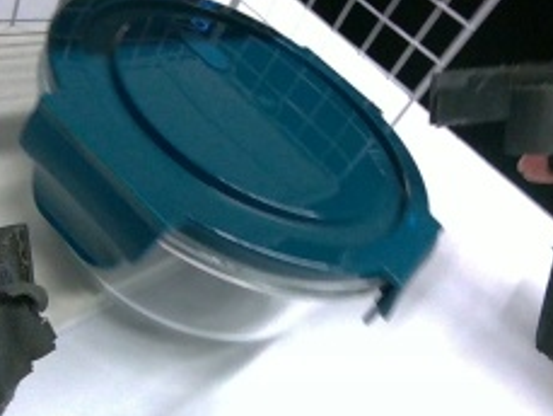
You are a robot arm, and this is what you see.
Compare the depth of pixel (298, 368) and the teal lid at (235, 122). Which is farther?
pixel (298, 368)

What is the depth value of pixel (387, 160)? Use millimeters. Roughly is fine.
218

